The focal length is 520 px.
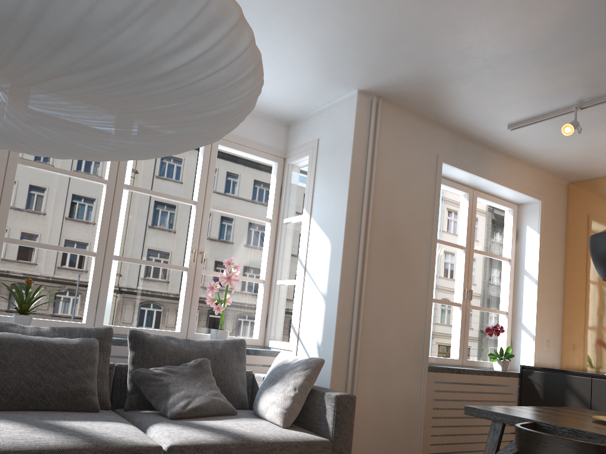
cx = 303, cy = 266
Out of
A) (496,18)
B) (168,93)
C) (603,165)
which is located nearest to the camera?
(168,93)

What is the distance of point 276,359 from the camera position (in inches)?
133

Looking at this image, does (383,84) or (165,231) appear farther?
(165,231)

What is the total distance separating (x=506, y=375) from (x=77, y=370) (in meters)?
3.60

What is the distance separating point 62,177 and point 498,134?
56066 millimetres

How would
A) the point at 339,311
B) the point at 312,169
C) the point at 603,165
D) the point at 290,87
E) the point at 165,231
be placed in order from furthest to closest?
1. the point at 165,231
2. the point at 603,165
3. the point at 312,169
4. the point at 290,87
5. the point at 339,311

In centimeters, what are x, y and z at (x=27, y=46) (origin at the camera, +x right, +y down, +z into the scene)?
(-54, -43, 102)

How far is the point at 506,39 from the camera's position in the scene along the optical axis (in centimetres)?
306

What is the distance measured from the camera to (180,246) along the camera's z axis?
5314cm

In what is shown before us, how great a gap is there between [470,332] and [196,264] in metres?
47.6

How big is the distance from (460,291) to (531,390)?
36.1 feet

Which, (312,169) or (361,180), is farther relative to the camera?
(312,169)

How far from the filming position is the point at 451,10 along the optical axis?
9.37ft

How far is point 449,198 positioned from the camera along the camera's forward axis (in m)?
50.2

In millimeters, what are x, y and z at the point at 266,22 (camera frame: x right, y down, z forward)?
(-218, -1466, 3139)

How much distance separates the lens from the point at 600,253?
106 inches

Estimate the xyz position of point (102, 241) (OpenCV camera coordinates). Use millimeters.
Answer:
(-1425, -176, 3712)

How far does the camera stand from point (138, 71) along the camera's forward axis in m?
1.12

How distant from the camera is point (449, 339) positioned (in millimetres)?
47872

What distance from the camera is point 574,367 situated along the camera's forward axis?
200 inches

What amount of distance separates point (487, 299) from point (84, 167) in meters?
42.3

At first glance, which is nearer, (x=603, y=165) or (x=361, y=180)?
(x=361, y=180)

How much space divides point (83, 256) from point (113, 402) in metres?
54.5
